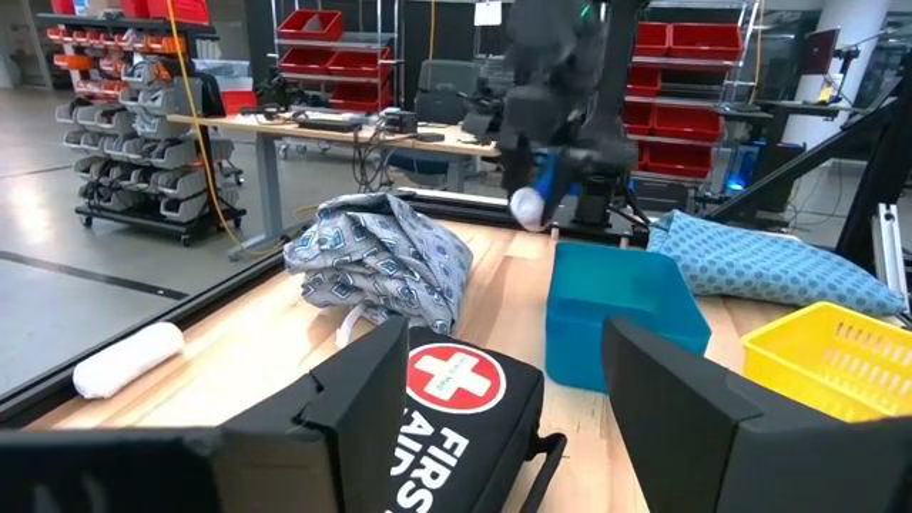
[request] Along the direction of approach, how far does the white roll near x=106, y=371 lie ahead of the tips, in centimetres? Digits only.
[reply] 19.3
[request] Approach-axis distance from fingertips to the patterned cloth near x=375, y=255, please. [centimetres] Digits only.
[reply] 31.4
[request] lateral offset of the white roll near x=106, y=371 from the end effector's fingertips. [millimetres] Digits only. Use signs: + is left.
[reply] 273
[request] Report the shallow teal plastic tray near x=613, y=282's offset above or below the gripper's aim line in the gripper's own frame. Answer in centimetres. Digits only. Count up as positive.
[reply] -14.6
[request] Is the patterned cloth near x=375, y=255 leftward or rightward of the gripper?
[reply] left
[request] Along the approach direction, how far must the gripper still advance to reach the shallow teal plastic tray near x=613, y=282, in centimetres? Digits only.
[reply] 38.5
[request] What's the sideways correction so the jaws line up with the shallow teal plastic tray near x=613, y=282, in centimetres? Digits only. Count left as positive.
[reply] -16.2
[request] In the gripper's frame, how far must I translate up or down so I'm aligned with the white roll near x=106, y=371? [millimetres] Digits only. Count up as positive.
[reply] -137
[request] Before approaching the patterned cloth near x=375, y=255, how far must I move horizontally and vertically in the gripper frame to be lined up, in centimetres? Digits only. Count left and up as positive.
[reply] [9.1, -8.9]
